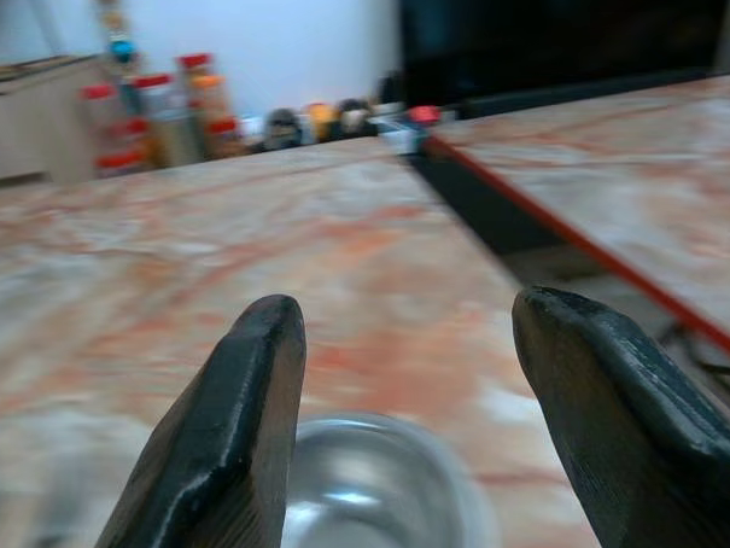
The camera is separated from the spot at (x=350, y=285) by 447 mm.
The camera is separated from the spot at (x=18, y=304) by 484 mm.
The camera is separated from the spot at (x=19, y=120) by 905 mm.
